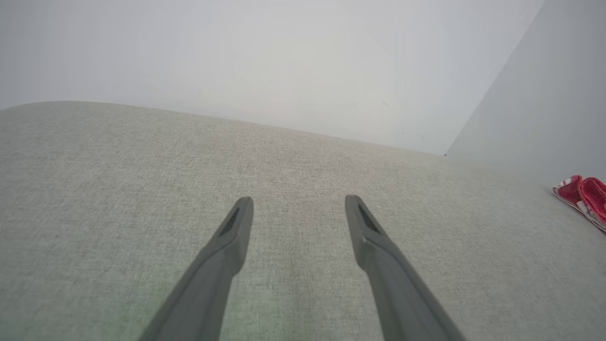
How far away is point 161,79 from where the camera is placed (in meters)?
0.471

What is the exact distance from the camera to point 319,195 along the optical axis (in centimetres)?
21.5

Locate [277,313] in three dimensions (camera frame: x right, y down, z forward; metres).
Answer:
(-0.014, 0.085, 0.128)

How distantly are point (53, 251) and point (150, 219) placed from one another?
0.053m

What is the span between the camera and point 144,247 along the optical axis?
0.143 meters

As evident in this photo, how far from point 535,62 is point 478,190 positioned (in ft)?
1.624

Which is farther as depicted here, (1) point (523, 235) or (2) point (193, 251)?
(1) point (523, 235)

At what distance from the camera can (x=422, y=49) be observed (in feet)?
1.629

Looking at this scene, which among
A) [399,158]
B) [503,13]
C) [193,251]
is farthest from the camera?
[503,13]

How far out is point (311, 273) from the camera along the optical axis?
151mm

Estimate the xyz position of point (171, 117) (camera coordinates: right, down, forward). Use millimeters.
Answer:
(-169, -57, 299)

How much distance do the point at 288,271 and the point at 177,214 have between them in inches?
3.56

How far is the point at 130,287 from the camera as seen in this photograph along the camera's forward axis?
0.406 ft

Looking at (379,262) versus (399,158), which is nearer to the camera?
(379,262)

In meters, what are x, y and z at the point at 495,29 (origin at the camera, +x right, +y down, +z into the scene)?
(0.418, -0.285, 0.481)

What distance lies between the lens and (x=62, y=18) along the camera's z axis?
362 millimetres

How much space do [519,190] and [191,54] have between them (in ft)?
1.957

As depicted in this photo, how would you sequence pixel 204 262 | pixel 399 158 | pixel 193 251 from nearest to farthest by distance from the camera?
pixel 204 262, pixel 193 251, pixel 399 158

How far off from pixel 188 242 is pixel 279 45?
0.428 metres

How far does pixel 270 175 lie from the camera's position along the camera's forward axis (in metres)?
0.226

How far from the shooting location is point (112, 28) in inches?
15.43

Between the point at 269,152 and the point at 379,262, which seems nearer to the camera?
the point at 379,262

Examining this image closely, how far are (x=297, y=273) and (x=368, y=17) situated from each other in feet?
1.595
